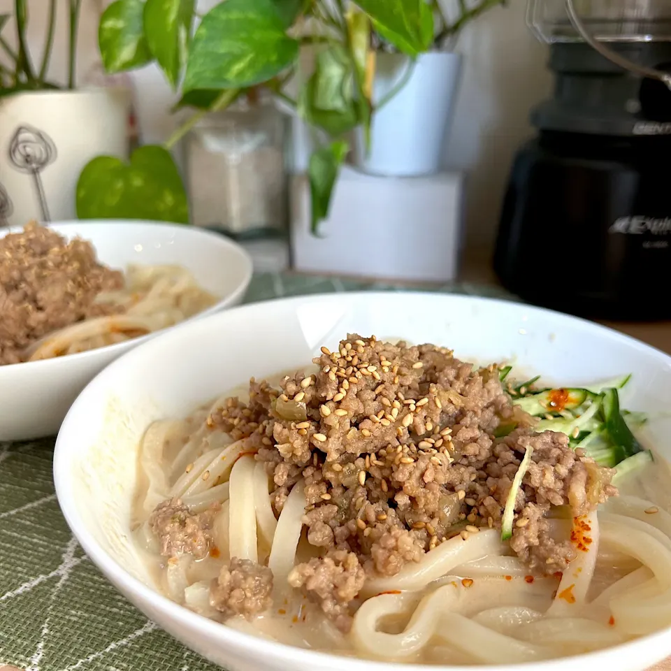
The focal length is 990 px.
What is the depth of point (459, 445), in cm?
30.8
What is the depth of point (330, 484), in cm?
30.5
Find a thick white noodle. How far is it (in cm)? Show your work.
Position in the image: (435, 627)
Edge pixels: (355, 618), (549, 649)
Apparent size = sqrt((549 - 355)**2 + (649 - 618)**2) = 196 px
Real size ~ 5.5 cm
Distance = focal length * real size / apparent size = 990 * 5.5 / 196 = 27.8 cm
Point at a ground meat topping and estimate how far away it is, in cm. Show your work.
Position in the image: (407, 460)
Edge pixels: (208, 421), (614, 491)
Apparent size = sqrt((614 - 208)**2 + (491 - 421)**2) = 412 px
Real size ~ 12.6 cm
Distance = focal length * real size / apparent size = 990 * 12.6 / 412 = 30.3 cm
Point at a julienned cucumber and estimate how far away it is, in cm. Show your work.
Position in the image: (514, 496)
Edge pixels: (502, 539), (528, 447)
Apparent size = sqrt((528 - 502)**2 + (539 - 447)**2) = 96 px
Real size ~ 2.9 cm
Distance = focal length * real size / apparent size = 990 * 2.9 / 96 = 29.9 cm
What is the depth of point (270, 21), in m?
0.43
